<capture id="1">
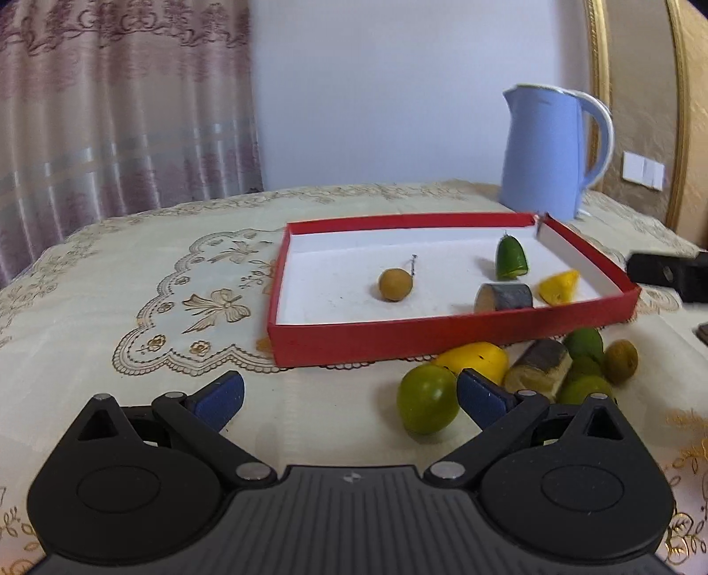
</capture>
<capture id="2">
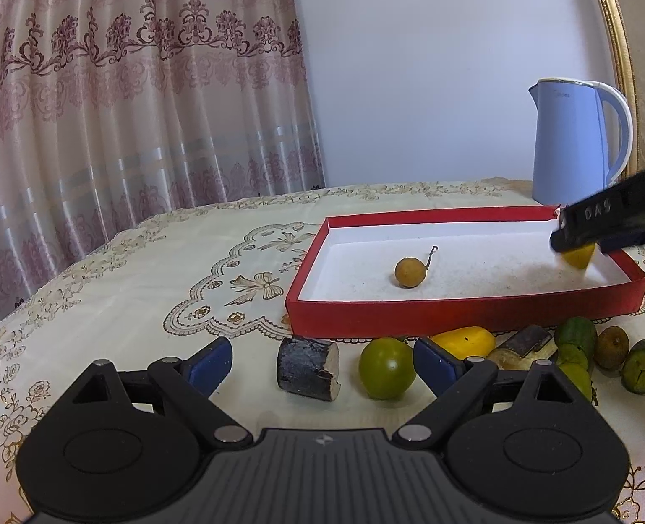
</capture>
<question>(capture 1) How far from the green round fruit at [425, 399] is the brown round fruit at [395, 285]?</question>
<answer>124 millimetres</answer>
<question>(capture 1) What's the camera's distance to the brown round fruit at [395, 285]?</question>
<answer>258 millimetres</answer>
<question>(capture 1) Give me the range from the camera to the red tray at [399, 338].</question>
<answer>199 millimetres</answer>
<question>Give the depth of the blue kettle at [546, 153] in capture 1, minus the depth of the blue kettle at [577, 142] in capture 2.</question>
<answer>79 millimetres</answer>
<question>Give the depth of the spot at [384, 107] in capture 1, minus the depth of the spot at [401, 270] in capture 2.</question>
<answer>832 millimetres</answer>
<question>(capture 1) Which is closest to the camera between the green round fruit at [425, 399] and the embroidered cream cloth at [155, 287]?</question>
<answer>the green round fruit</answer>
